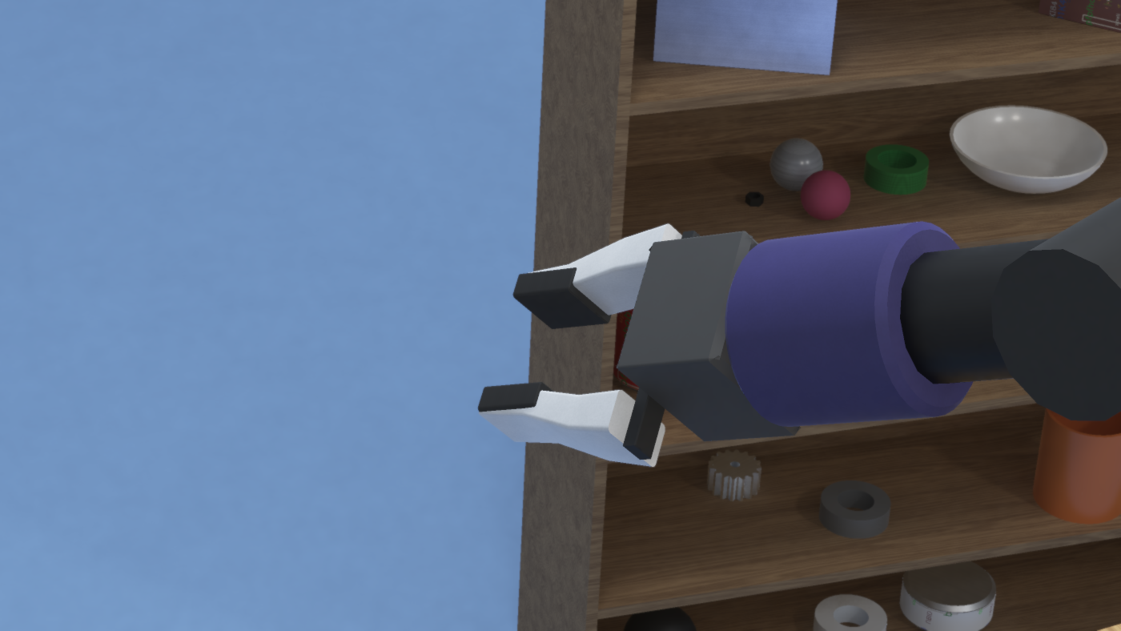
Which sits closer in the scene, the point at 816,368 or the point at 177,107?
the point at 816,368

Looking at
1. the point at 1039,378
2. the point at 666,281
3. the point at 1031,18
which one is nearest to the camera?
the point at 1039,378

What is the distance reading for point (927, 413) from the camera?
0.94m

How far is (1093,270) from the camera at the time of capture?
0.86m

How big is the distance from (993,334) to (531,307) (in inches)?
8.77

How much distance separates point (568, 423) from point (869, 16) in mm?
1262

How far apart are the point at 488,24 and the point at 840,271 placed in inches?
107.34

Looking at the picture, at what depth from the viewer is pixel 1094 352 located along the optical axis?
2.862 feet

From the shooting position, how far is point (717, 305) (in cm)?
96.8

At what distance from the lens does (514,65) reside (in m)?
3.53

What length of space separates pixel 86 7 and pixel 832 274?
280.1 centimetres

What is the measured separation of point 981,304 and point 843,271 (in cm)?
5.1

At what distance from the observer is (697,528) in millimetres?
2410

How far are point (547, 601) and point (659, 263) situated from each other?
1.45 metres

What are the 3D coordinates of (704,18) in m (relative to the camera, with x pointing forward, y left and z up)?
(2.104, -0.108, 0.223)

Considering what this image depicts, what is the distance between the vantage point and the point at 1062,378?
885 mm

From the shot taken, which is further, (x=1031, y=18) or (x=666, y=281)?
(x=1031, y=18)

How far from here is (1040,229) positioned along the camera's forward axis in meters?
2.25

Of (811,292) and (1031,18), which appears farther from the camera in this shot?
(1031,18)

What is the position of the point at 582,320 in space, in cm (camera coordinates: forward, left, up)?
(106.2, -0.8, -0.2)

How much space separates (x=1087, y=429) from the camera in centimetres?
248.3

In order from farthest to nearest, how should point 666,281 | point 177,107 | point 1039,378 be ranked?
point 177,107
point 666,281
point 1039,378

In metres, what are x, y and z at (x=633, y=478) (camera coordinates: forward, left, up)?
(2.471, -0.064, -0.143)
